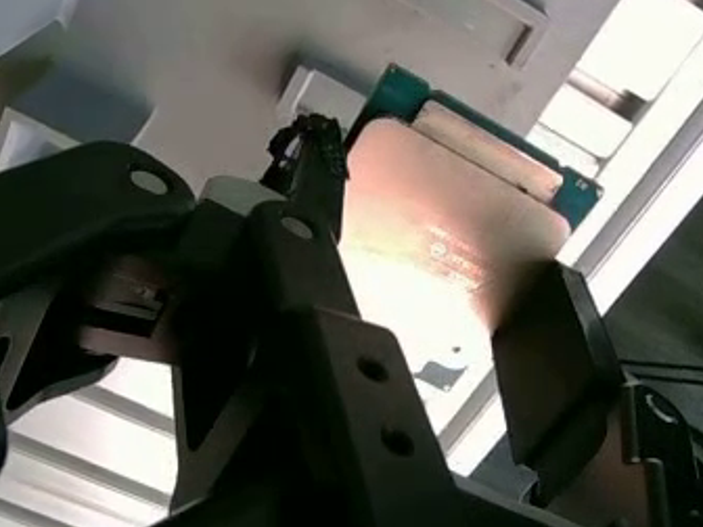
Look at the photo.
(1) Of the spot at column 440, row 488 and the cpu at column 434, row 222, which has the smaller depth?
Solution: The spot at column 440, row 488 is closer to the camera.
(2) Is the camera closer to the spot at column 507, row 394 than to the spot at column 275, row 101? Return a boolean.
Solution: true
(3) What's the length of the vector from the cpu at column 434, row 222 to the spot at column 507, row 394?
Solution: Roughly 3.4 cm.
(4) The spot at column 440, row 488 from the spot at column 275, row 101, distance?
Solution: Around 20.3 cm.
